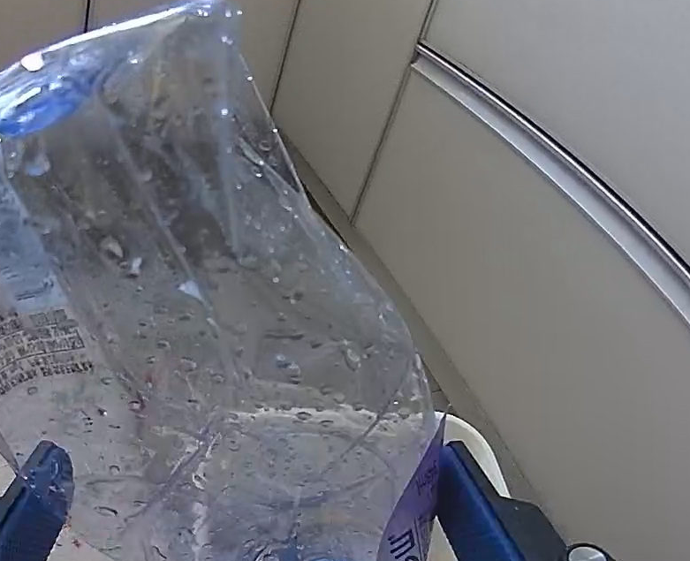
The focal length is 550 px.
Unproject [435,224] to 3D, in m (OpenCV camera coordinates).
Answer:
(0.123, -0.075, 0.734)

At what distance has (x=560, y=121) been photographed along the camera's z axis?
0.54m

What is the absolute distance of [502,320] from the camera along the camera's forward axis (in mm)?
642

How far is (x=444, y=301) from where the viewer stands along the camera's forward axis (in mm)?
729

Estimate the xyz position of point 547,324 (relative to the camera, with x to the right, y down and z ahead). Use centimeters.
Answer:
(22.8, 4.6, 58.1)

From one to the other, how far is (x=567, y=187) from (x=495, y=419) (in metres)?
0.30

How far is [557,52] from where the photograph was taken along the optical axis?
529 mm

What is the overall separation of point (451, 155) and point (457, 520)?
64.1cm

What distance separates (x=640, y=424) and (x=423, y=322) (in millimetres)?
360

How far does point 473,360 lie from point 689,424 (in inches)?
12.10

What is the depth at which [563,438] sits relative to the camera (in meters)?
0.56

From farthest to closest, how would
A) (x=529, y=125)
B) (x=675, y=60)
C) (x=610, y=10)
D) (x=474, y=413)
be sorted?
(x=474, y=413) > (x=529, y=125) > (x=610, y=10) > (x=675, y=60)

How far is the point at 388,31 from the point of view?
77.1 cm

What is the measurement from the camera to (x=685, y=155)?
0.42 m

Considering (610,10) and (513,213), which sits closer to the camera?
(610,10)

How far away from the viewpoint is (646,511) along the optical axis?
18.12 inches

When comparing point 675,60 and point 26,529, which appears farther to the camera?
point 675,60

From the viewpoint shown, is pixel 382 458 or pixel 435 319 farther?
pixel 435 319

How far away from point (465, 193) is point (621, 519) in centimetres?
42.9

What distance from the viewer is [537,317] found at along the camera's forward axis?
0.59m

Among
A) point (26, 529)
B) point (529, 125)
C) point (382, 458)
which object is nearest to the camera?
point (26, 529)

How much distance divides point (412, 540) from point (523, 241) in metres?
0.55

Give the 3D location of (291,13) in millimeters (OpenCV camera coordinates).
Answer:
(-90, -531, 991)
